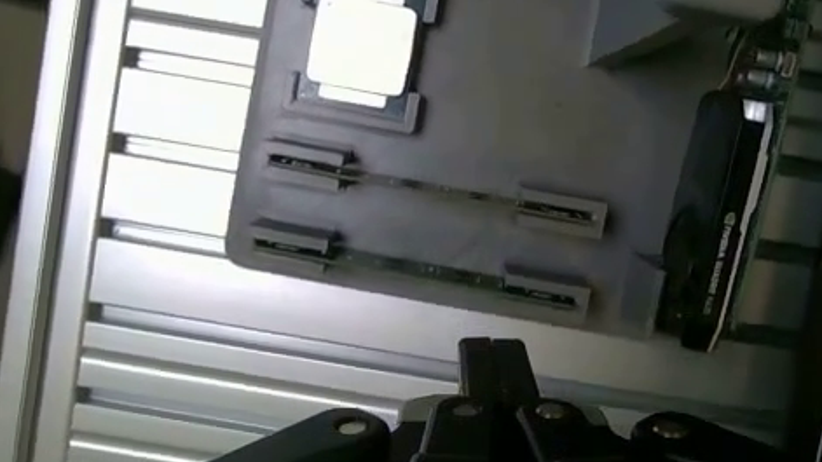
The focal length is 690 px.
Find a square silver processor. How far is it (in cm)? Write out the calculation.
Position in the image: (363, 33)
Edges: (310, 37), (410, 53)
Apparent size = √((410 − 310)² + (53 − 37)²) = 101 px
Actual size ≈ 4.3 cm
Depth = focal length × actual size ÷ apparent size = 690 × 4.3 ÷ 101 = 29.4 cm
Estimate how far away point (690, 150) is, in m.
0.274
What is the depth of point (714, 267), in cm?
23.2
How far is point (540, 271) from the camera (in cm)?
30.4
